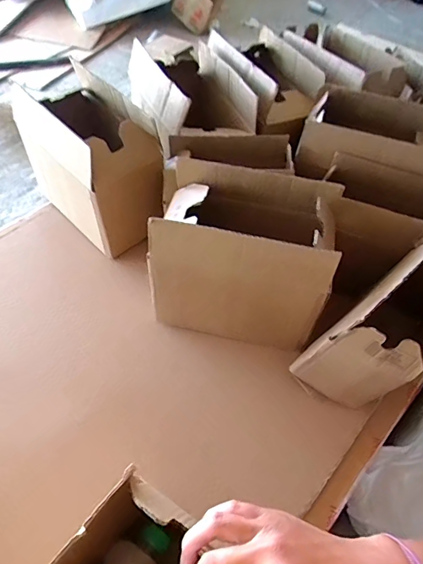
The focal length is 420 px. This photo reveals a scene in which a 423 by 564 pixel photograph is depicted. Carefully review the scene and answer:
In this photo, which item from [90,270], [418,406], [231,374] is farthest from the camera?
[418,406]

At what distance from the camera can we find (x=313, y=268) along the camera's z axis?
1.596 ft

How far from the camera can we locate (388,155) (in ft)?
2.007

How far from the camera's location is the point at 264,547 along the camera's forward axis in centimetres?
27.4

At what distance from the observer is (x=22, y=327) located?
26.18 inches

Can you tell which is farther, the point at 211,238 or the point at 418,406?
the point at 418,406

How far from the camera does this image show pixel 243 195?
579mm

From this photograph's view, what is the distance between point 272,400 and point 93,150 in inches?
17.47

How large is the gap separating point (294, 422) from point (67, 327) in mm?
376

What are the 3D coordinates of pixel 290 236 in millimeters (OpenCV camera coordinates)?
(119, -68, 634)

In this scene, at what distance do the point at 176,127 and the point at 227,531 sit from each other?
558mm

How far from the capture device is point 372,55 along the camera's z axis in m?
0.830

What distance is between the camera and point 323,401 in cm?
58.9

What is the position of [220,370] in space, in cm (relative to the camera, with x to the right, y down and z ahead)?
(1.3, 13.5, 64.3)

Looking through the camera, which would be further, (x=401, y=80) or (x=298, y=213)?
(x=401, y=80)

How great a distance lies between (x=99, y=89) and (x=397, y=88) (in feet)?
1.805

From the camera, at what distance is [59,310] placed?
678mm

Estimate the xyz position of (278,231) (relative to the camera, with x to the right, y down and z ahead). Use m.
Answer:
(0.101, -0.075, 0.630)

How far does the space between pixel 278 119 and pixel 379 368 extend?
60.5 cm

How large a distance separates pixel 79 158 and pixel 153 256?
19.0cm

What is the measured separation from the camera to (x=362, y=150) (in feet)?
2.047

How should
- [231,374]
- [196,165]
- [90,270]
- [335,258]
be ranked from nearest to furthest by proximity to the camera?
[335,258] → [196,165] → [231,374] → [90,270]
